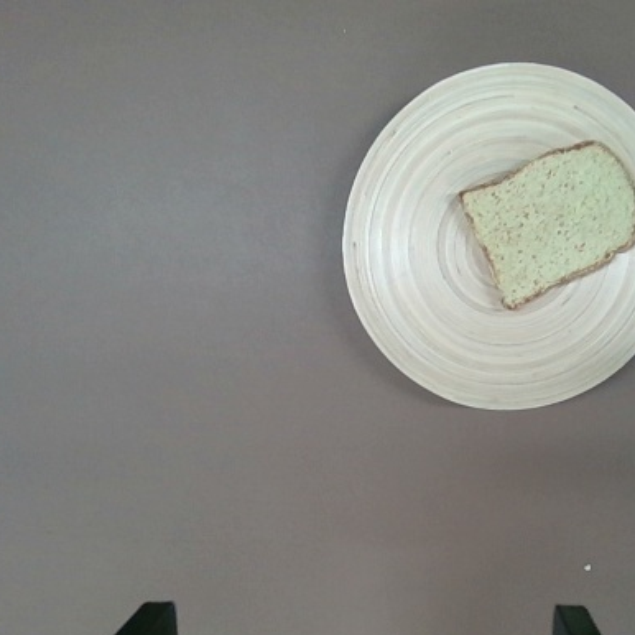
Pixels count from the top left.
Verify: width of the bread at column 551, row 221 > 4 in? yes
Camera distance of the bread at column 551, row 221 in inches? 22.5
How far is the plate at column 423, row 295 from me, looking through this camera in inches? 23.9
